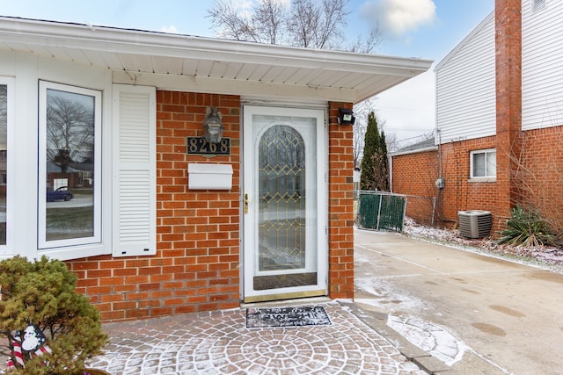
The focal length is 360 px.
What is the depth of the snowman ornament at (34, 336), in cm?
186.7
